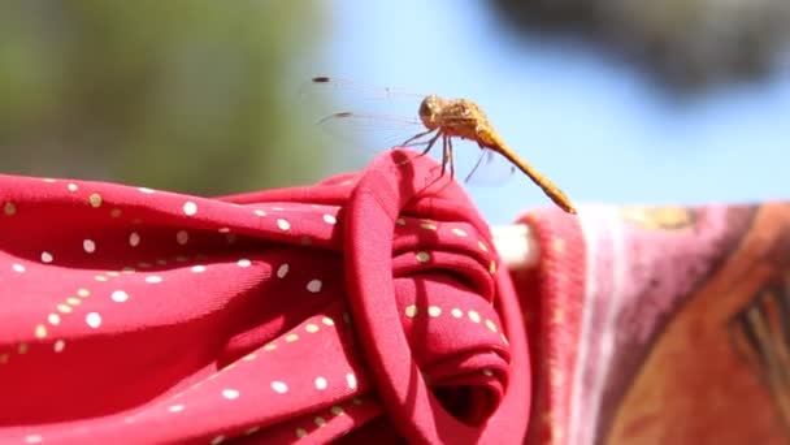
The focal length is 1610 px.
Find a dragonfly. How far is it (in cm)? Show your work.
Position in the image: (450, 129)
Opposite edges: (315, 77), (574, 207)
Span in the image = √((574 − 315)² + (207 − 77)²) = 290 px
True span ≈ 5.8 cm
Depth = focal length × true span / span in the image = 1610 × 5.8 / 290 = 32.2 cm
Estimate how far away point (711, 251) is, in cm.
36.0
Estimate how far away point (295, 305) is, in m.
0.289
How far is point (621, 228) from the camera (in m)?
0.353
